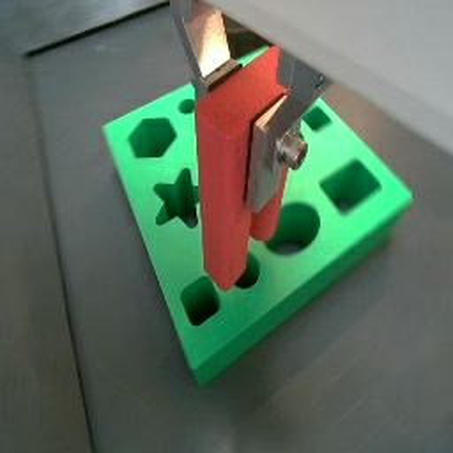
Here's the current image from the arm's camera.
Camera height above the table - 0.25 m
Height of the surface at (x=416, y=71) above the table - 0.22 m
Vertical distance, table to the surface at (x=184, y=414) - 0.00 m
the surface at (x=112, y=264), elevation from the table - 0.00 m
